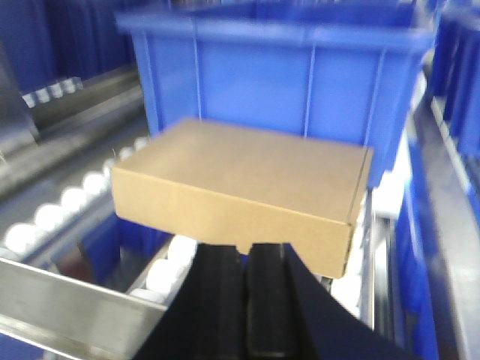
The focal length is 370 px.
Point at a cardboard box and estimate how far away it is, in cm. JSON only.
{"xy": [214, 183], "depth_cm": 32.6}
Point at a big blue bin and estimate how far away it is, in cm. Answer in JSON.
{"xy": [320, 70], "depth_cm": 38.5}
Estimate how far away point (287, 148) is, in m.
0.391
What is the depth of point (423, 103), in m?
0.650
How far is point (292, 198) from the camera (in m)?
0.305
